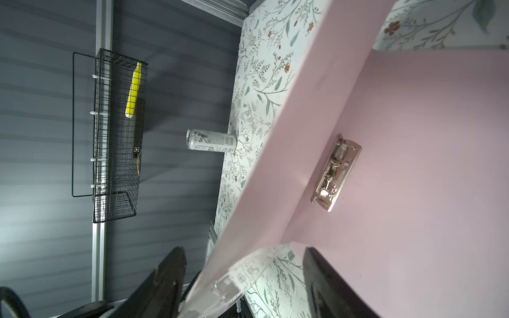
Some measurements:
If I drag the folder at column 413, row 193 straight toward the small metal clip at column 334, row 171, which way does it move in the image, right or left?
(A) right (B) left
(B)
Using pixel coordinates with the origin at the top-left corner, does the folder at column 413, row 193 have a smaller x value than the small metal clip at column 334, row 171?
(A) no (B) yes
(A)
